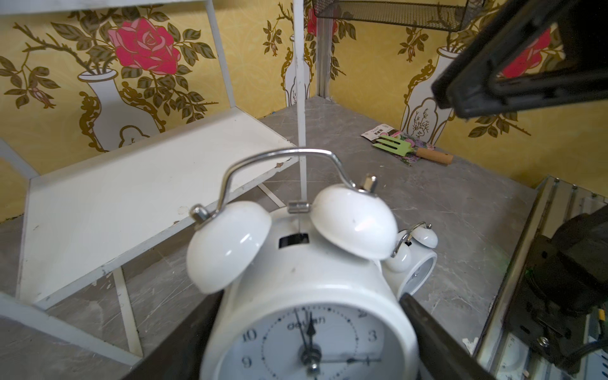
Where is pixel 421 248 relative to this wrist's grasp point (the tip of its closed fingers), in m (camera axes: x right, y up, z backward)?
(0.146, -0.026, -0.174)

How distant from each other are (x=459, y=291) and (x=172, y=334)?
0.39 m

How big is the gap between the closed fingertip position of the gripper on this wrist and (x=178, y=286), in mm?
325

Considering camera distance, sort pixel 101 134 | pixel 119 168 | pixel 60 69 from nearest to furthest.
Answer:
pixel 119 168
pixel 60 69
pixel 101 134

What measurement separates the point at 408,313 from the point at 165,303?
0.36 meters

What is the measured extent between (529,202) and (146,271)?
74.0 centimetres

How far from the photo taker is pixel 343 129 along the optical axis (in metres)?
0.66

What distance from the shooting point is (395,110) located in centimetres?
70.8

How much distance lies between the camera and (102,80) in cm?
45.9

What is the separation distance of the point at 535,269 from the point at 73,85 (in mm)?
885

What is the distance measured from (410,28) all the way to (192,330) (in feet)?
2.47

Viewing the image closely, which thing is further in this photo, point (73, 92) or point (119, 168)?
point (73, 92)

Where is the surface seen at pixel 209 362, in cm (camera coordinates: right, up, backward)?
(-2.8, -4.9, -6.2)

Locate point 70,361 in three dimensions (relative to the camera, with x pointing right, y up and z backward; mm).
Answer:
(-299, -211, -269)

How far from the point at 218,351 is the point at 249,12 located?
74.3cm

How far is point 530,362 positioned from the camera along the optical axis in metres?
0.26

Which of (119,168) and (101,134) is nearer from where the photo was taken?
(119,168)

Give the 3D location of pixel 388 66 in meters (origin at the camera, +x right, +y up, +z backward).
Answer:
(0.260, 0.346, -0.669)

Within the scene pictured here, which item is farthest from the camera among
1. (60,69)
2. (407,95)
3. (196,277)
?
(407,95)

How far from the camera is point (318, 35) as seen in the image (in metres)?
0.78

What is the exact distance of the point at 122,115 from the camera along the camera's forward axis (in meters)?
0.51

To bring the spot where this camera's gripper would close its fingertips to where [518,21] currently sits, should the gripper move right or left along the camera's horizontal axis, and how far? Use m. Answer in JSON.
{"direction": "right", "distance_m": 0.082}

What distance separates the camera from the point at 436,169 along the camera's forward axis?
518mm

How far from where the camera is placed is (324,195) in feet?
0.27

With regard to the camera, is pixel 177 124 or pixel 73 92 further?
pixel 177 124

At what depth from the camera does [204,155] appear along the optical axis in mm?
297

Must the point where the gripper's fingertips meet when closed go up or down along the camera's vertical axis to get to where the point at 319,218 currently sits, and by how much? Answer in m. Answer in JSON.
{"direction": "up", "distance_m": 0.039}
